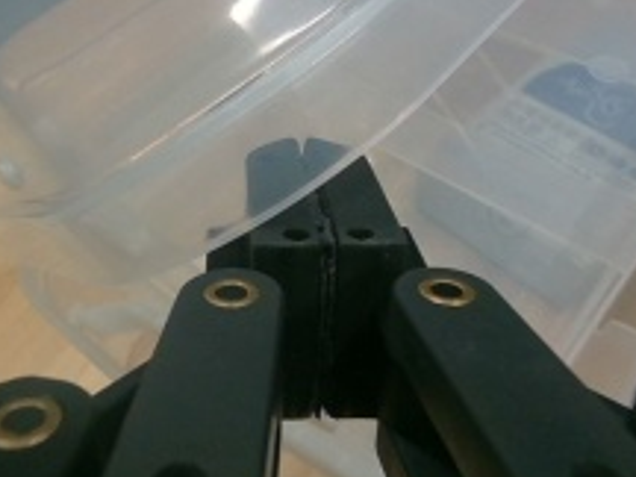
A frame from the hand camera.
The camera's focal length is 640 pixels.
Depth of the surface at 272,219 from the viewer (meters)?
roughly 0.097m

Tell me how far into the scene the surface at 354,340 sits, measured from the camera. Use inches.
roughly 3.7in

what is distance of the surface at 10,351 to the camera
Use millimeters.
roughly 300mm

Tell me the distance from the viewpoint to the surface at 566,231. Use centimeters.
roughly 32.4cm

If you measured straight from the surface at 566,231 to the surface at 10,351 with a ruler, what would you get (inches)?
roughly 10.9in

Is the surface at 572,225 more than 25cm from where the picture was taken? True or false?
true

